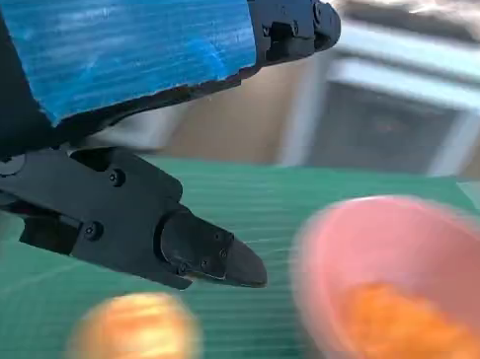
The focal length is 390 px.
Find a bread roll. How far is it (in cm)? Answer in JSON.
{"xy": [133, 350], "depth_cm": 23.9}
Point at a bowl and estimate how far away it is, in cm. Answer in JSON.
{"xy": [406, 242], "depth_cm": 34.4}
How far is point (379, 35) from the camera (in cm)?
92.7
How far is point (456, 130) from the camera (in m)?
1.247
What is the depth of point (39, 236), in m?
0.080
